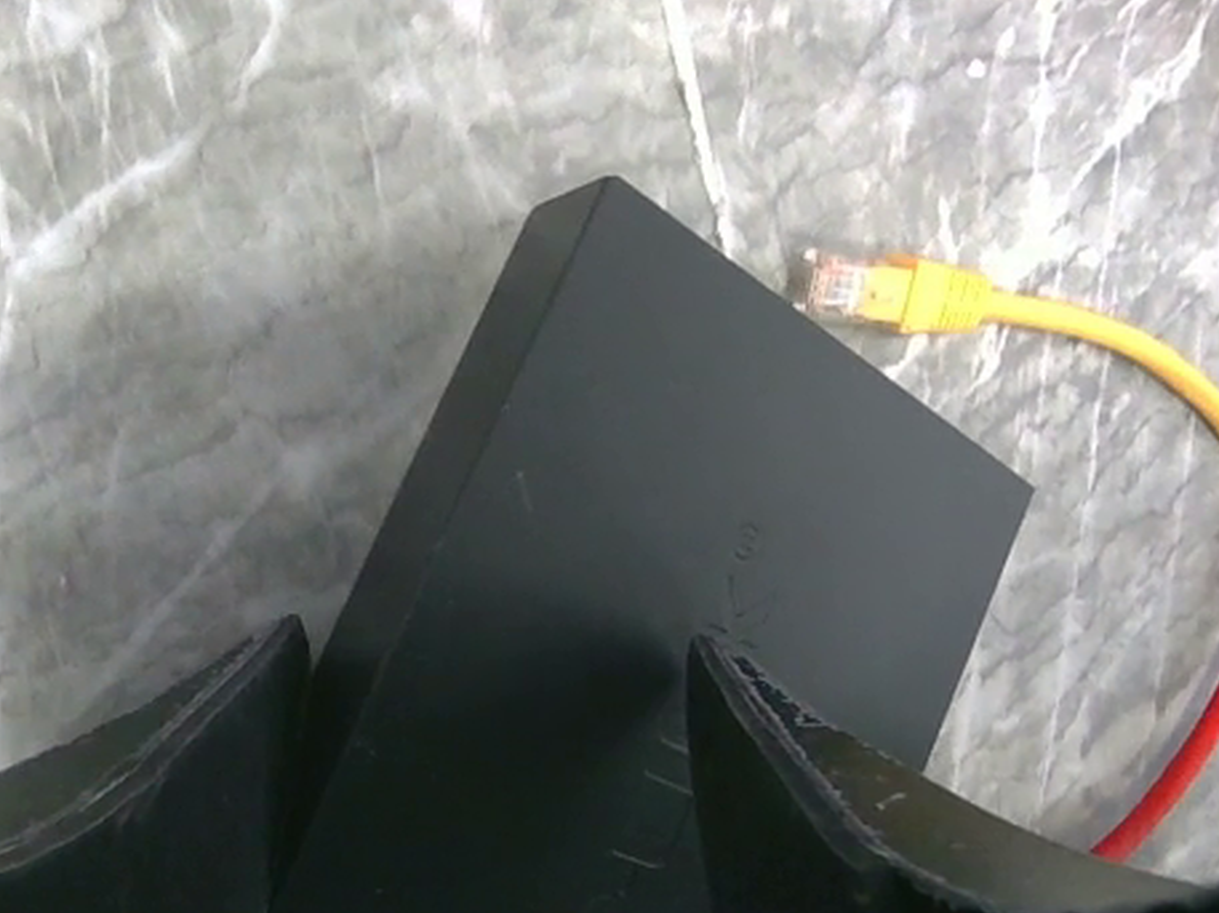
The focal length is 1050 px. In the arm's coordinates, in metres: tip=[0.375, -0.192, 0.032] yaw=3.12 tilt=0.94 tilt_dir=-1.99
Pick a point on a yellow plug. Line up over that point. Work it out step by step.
Yellow plug: pixel (921, 297)
Going straight down, the gripper lands at: (499, 656)
Offset right in the picture ≈ 0.092 m
Offset up in the picture ≈ 0.061 m
Picture right, in the arm's axes = (cos(yaw), sin(yaw)) = (cos(3.12), sin(3.12)) = (-1.000, 0.022)
Picture up, in the arm's axes = (-sin(yaw), cos(yaw)) = (-0.022, -1.000)
Move = offset right × picture right + offset up × picture up = 0.092 × (-1.000, 0.022) + 0.061 × (-0.022, -1.000) = (-0.093, -0.059) m
New position = tip + move = (0.375, -0.192) + (-0.093, -0.059) = (0.282, -0.251) m
Distance to move = √((-0.093)² + (-0.059)²) = 0.110 m
Already lined up (within 0.02 m)? 0.110 ≥ 0.02, so no
